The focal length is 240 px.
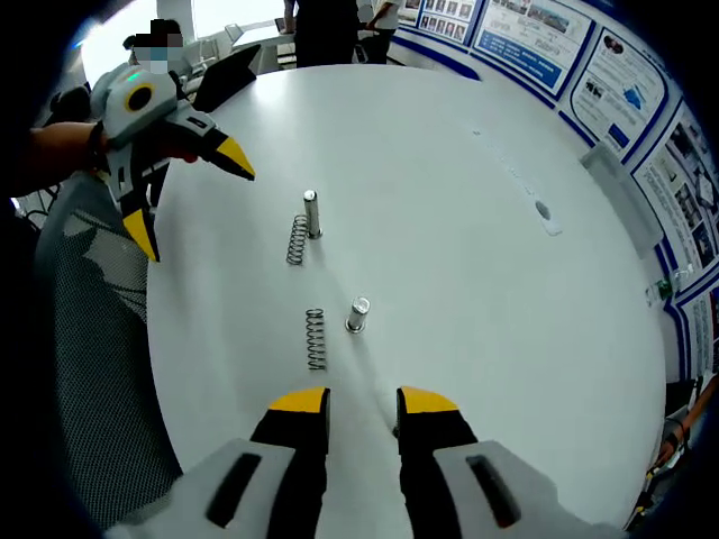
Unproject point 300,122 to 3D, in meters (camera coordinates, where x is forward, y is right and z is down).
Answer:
(0.328, -0.107, -0.260)

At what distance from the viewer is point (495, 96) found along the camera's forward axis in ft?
1.935

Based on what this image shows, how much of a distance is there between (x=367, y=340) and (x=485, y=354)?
119mm

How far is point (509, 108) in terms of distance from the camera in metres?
0.550

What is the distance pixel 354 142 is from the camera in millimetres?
312

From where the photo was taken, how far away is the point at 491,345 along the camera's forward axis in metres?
0.208

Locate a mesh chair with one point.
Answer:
(91, 338)

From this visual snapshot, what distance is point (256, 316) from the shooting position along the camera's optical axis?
196 mm

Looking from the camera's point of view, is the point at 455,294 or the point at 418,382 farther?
the point at 455,294

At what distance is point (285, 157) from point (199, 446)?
356 mm

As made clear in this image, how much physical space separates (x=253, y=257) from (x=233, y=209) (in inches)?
3.04

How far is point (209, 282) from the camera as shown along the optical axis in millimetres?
202

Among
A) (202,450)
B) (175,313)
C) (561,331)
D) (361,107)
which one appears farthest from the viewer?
(361,107)

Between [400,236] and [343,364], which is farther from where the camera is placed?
[400,236]

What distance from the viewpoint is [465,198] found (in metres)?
0.288

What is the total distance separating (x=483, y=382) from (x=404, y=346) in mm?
90

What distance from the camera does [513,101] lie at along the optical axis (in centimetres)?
62.2

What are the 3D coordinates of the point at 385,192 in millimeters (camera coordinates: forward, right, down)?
(273, 27, -102)
